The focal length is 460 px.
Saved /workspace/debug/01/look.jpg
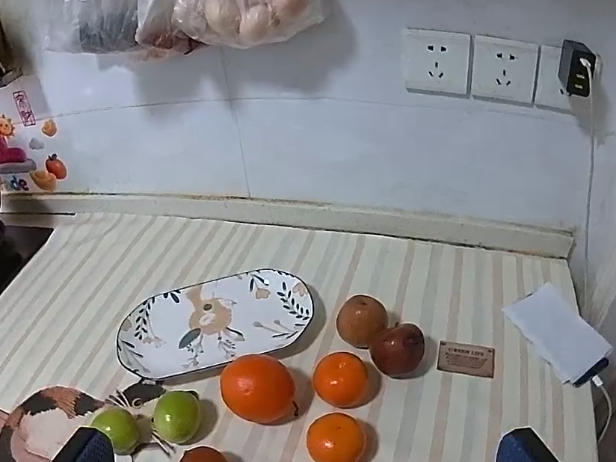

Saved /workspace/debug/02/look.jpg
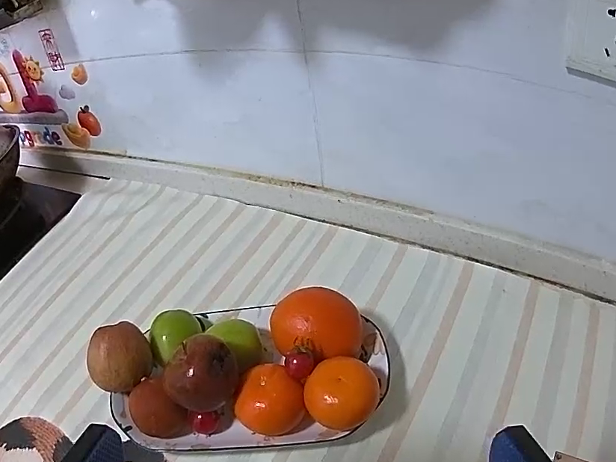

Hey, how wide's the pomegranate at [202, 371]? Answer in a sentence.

The width of the pomegranate at [202, 371] is 2.6 in.

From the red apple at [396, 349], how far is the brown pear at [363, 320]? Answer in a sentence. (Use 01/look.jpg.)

A string stretched from the red apple at [396, 349] to the brown pear at [363, 320] would measure 2.4 in.

